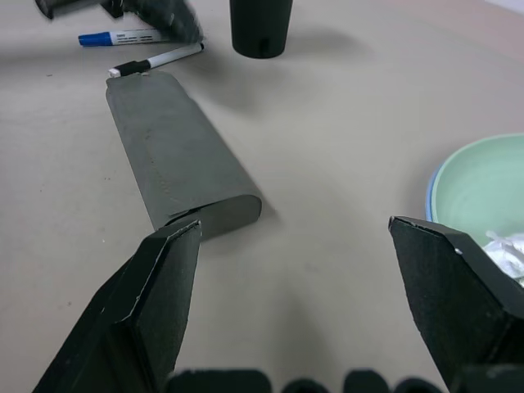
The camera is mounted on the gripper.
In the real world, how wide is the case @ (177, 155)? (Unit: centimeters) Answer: 5.6 centimeters.
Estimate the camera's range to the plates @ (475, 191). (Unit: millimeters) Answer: 204 millimeters.
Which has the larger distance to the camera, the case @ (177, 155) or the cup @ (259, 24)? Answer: The cup.
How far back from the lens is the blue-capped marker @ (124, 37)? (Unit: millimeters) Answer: 342 millimeters.
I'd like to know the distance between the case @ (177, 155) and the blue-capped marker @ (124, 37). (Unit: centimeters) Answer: 23.5 centimeters.
